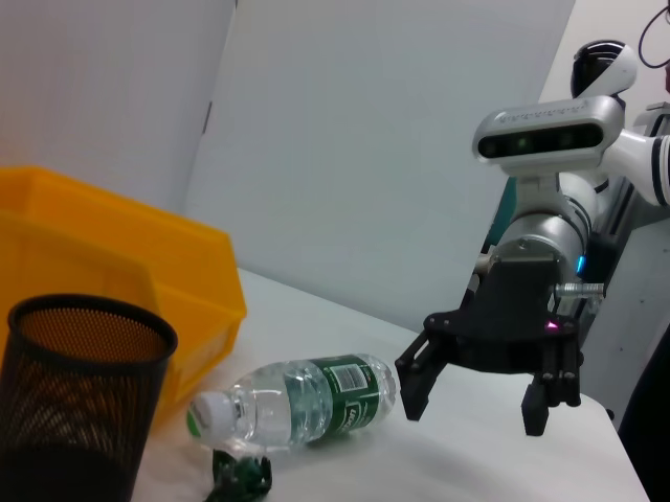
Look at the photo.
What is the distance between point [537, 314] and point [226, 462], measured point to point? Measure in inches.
I'd say 9.1 in.
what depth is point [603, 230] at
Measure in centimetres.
201.1 cm from the camera.
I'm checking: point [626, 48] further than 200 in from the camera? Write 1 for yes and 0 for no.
0
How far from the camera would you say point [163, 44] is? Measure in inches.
Depth: 27.2 in.
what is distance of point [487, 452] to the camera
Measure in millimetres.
It's about 565 mm away.
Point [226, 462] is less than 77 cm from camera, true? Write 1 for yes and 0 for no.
1
